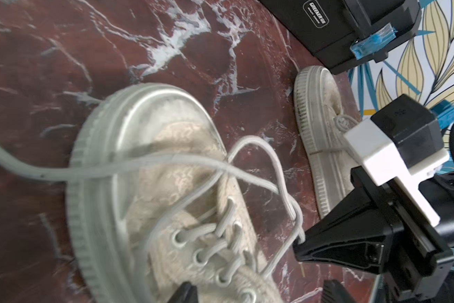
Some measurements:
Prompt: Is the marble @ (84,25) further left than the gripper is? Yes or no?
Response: yes

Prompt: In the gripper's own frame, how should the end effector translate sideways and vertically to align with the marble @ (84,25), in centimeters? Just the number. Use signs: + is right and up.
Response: [-12, 9]

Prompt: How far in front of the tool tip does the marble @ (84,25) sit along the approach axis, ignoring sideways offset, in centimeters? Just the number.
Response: 12

